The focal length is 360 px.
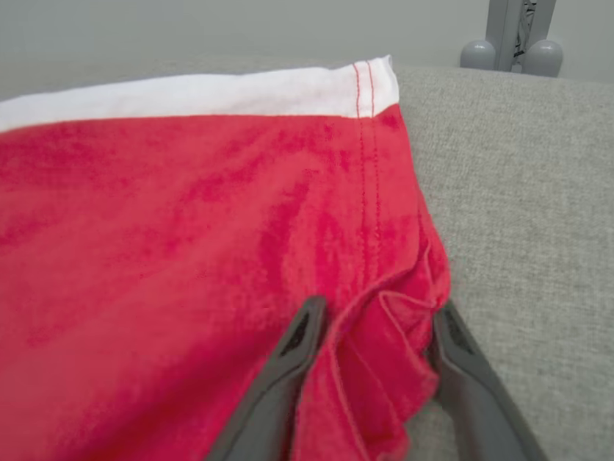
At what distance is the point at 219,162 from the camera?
161mm

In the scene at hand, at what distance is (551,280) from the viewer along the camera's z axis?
3.47 inches

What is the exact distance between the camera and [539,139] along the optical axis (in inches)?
4.92

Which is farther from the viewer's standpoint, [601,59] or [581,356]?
[601,59]

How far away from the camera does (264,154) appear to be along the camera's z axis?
158mm

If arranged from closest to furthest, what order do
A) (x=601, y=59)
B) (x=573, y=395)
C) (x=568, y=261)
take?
(x=573, y=395) → (x=568, y=261) → (x=601, y=59)

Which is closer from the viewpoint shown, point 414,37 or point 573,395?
point 573,395

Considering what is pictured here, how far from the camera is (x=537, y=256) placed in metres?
0.094

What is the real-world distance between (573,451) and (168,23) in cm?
61.1

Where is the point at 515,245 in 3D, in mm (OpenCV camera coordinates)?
(61, 4, 98)

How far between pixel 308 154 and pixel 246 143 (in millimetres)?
30

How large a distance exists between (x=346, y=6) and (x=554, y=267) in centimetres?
44.9

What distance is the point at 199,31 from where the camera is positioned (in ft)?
1.729

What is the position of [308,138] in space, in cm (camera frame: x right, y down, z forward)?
(0.1, -3.8, 15.7)

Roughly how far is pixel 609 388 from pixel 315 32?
502 millimetres

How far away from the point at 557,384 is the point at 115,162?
180mm

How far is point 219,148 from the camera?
166 mm

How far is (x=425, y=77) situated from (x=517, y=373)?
0.460ft

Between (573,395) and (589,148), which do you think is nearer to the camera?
(573,395)

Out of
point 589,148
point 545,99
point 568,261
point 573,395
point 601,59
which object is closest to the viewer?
point 573,395

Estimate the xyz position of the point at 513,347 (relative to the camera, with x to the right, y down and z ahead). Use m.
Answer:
(0.051, 0.029, 0.080)

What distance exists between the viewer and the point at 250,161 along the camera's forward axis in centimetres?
15.8

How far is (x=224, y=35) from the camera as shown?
0.519 metres
